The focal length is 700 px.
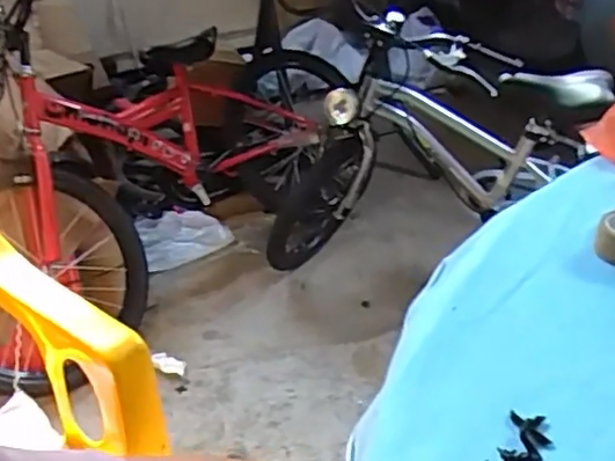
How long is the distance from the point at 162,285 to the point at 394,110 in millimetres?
793

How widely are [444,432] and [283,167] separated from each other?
171.4 cm

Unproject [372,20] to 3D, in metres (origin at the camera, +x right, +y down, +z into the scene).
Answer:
(0.135, -0.439, 1.456)

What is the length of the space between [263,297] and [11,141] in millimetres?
729

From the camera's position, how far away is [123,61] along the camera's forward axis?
280.5 centimetres

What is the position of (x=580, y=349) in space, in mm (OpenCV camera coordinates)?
(176, 77, 451)

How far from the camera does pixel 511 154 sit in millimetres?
1599

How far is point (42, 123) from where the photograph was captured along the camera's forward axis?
1676 millimetres

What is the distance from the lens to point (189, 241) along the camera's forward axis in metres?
2.006

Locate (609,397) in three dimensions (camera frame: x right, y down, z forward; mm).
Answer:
(180, 100, 417)

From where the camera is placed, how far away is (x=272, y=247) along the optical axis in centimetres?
179.8

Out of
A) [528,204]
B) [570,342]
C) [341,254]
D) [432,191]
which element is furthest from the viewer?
[432,191]

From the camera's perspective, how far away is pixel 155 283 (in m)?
1.898

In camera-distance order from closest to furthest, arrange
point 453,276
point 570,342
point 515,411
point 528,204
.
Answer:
point 515,411
point 570,342
point 453,276
point 528,204

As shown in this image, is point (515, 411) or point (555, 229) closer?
point (515, 411)

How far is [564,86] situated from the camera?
1471 millimetres

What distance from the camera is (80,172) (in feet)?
5.471

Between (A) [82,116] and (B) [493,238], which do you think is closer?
(B) [493,238]

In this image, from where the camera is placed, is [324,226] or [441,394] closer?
[441,394]

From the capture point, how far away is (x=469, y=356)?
0.455 m

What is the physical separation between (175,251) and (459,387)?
64.54 inches

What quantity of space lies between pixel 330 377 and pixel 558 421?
117.0cm

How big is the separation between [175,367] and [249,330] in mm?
208
